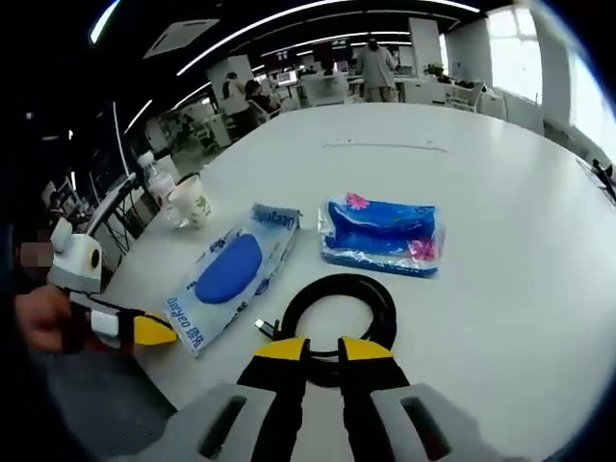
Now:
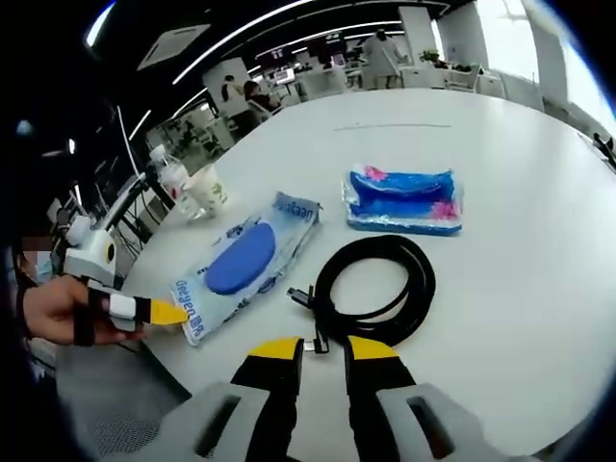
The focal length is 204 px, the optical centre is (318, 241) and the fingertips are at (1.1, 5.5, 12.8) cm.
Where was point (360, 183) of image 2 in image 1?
[338, 214]
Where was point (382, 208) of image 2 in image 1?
[358, 243]
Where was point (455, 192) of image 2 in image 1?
[436, 231]
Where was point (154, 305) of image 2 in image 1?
[137, 326]
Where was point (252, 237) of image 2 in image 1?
[236, 248]
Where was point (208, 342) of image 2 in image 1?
[196, 358]
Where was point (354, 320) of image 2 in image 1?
[316, 356]
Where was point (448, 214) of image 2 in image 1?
[425, 254]
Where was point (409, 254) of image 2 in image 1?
[377, 296]
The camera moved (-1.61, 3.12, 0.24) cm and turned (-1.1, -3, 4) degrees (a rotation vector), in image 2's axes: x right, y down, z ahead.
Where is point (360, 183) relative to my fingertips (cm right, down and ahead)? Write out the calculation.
Same point in image 1: (338, 214)
Lens distortion: too large to triangulate
Estimated depth ≈ 23.0 cm
Right of the camera ≈ 5.0 cm
Down from the camera ≈ -6.9 cm
From the fingertips = (right, down, depth) - fingertips = (5.0, -6.9, 23.0) - (1.1, 5.5, 12.8) = (3.9, -12.4, 10.2) cm
Would the fingertips close on that exact spot? no
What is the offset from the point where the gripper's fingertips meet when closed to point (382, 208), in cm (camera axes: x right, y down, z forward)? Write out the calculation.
Same point in image 1: (358, 243)
Lens distortion: small
Corrected for the turn = (358, 243) rotated by (1.1, 3, -4) degrees = (369, 236)
Parallax in y = 236 - 208 = 28 px
Pixels from centre = 236 - 241 = -5 px
Depth = (focal length × move down - pixels from centre × move ahead) / parallax = (204 × 3.12 - (-5) × 0.24) / 28 = (636.48 - (-1.2)) / 28 = 637.68 / 28 = 22.8 cm
Right of the camera ≈ 7.5 cm
Down from the camera ≈ -3.9 cm
From the fingertips = (right, down, depth) - fingertips = (7.5, -3.9, 22.8) - (1.1, 5.5, 12.8) = (6.4, -9.4, 10.0) cm
Would the fingertips close on that exact spot? no
